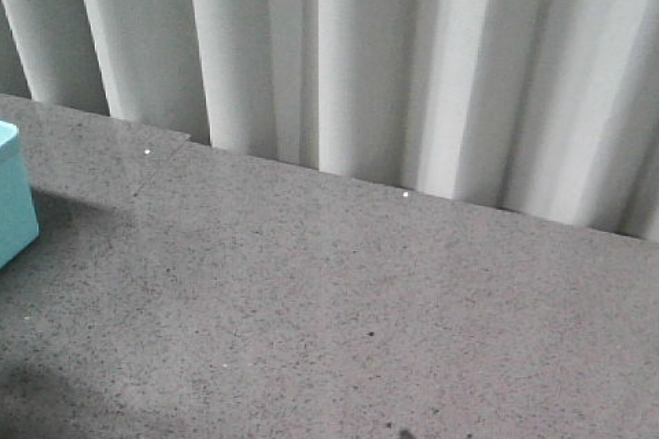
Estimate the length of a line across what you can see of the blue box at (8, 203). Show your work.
Actual span ~ 11.0 cm
Edge pixels: (8, 124), (8, 259)
Span in the image = 259 - 124 = 135 px
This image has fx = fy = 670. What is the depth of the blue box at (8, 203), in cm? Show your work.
Distance from the camera = focal length * actual span / span in the image = 670 * 11.0 / 135 = 54.6 cm
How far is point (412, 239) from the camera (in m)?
0.652
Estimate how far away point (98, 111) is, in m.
0.778
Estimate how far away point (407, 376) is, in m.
0.529
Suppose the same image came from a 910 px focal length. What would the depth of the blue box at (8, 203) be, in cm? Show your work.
Distance from the camera = focal length * actual span / span in the image = 910 * 11.0 / 135 = 74.1 cm
